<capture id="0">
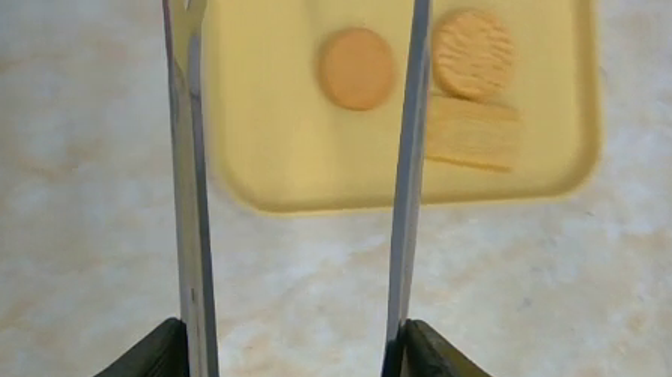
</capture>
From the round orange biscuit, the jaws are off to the left as seen in the photo.
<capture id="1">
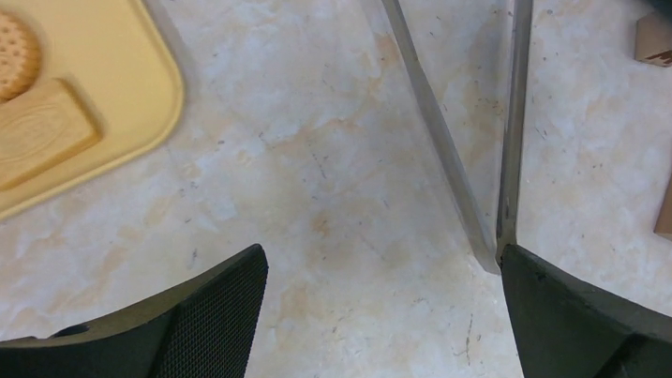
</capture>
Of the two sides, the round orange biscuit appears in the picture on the left.
